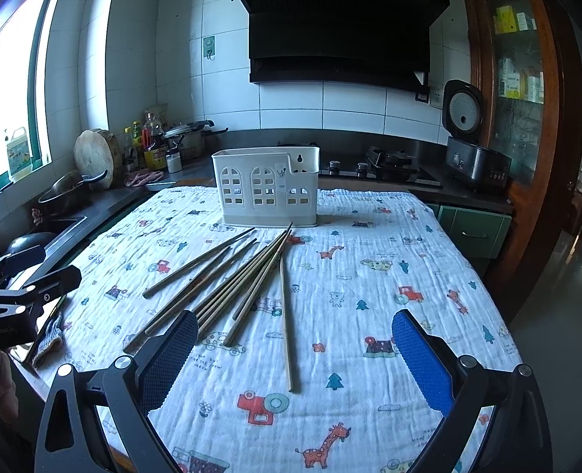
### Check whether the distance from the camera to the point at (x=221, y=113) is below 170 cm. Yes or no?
Yes

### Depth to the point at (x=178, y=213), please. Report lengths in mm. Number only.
534

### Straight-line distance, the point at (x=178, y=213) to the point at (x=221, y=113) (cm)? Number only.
90

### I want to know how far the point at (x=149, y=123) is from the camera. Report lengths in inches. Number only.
35

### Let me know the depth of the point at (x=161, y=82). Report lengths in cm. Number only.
107

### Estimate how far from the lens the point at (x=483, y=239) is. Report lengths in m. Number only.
0.74

